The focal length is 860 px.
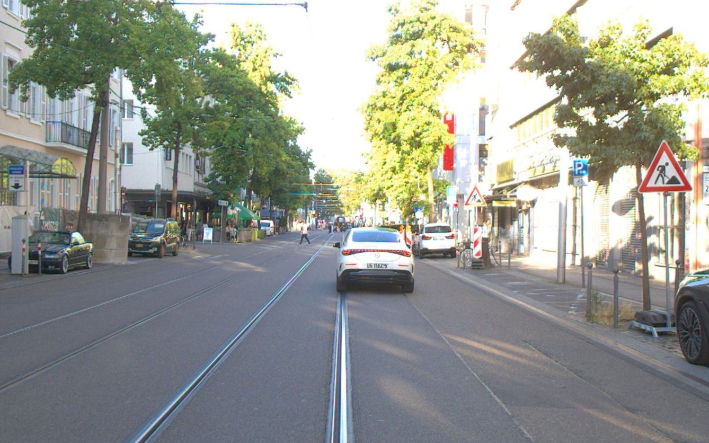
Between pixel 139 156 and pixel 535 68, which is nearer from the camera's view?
pixel 535 68

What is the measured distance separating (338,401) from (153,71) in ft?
79.1

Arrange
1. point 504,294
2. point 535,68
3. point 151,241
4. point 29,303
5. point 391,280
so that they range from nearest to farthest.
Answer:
1. point 535,68
2. point 29,303
3. point 391,280
4. point 504,294
5. point 151,241

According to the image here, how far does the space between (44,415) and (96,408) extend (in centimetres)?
39

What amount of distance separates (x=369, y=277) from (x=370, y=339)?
7502 mm

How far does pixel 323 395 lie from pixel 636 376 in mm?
3628

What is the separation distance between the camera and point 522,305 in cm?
1749

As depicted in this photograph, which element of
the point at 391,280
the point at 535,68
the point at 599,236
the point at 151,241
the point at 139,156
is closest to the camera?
the point at 535,68

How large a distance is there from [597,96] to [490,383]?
7050 mm

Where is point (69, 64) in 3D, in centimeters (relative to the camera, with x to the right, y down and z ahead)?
(-980, -514, 2948)

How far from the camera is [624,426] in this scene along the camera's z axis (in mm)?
6763

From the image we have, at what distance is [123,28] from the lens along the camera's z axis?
2983 cm

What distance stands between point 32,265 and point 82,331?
618 inches

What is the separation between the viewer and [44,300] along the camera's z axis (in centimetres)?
1702

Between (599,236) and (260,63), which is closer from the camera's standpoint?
(599,236)

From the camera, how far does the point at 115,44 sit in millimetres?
31367

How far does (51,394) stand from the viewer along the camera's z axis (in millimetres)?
7728

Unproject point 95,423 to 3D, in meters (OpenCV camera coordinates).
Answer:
(-1.97, 1.47, 6.54)

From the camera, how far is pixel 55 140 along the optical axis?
4203cm

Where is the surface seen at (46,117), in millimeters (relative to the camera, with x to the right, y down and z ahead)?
(-14416, -4656, 40204)

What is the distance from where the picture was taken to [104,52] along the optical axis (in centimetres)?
3042

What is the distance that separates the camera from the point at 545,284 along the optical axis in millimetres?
23039

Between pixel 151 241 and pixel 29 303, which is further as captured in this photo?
pixel 151 241
